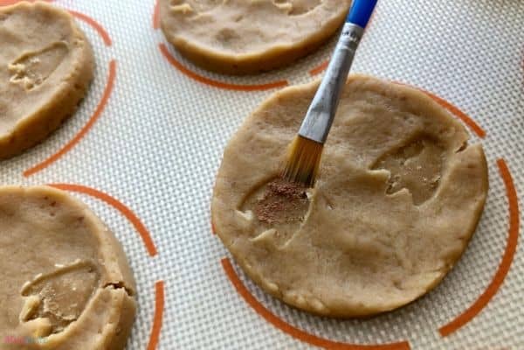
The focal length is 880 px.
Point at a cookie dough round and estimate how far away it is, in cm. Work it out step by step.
Position in the image: (354, 199)
Edge pixels: (215, 226), (485, 173)
Size in the image = √((485 − 215)² + (226 − 173)²) = 275 px
Physical size ≈ 6.4 cm
Distance = focal length × physical size ÷ size in the image = 880 × 6.4 ÷ 275 = 20.5 cm
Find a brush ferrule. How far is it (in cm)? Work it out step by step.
Position in the image: (331, 86)
Edge pixels: (310, 139), (355, 24)
Size in the image = √((355 − 310)² + (139 − 24)²) = 123 px
Physical size ≈ 2.8 cm
Distance = focal length × physical size ÷ size in the image = 880 × 2.8 ÷ 123 = 20.0 cm
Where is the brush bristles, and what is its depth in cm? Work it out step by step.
Position in the image: (303, 161)
Edge pixels: (298, 182), (307, 139)
Size in the image = √((307 − 298)² + (182 − 139)²) = 44 px
Physical size ≈ 1.0 cm
Distance = focal length × physical size ÷ size in the image = 880 × 1.0 ÷ 44 = 20.0 cm
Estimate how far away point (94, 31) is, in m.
0.252
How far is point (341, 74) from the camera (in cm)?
19.6
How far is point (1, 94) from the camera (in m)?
0.233
